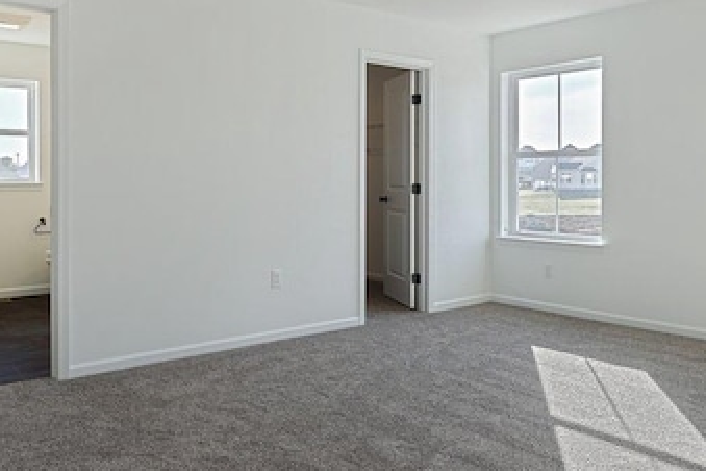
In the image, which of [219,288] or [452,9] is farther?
[452,9]

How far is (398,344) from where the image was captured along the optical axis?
4562 mm

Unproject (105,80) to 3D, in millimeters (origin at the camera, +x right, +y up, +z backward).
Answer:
(-1476, 921, -3630)

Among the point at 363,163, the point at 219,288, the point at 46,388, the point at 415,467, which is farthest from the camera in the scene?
the point at 363,163

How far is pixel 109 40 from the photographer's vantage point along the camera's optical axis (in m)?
3.64

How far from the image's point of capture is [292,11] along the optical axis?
4.52 m

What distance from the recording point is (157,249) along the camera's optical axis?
394 centimetres

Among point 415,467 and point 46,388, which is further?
point 46,388

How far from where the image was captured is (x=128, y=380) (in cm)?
361

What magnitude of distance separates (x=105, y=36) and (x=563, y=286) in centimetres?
416

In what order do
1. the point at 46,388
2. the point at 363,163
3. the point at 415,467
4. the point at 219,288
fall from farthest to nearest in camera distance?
1. the point at 363,163
2. the point at 219,288
3. the point at 46,388
4. the point at 415,467

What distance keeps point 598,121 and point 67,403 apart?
4.50m

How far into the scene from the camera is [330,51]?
15.7ft

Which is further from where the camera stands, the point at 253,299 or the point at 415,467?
the point at 253,299

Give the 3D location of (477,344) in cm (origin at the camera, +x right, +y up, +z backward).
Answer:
(84, -75, -459)

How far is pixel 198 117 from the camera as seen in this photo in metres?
4.07

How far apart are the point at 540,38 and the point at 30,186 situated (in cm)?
515

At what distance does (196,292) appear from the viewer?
4.14 metres

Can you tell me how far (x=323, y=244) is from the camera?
15.9 ft

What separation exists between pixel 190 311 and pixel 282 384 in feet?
2.95

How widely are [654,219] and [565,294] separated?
3.18ft

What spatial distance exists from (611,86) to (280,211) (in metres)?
2.87

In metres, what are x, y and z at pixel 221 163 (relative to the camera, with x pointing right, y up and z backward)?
(-0.89, 0.48, -4.21)
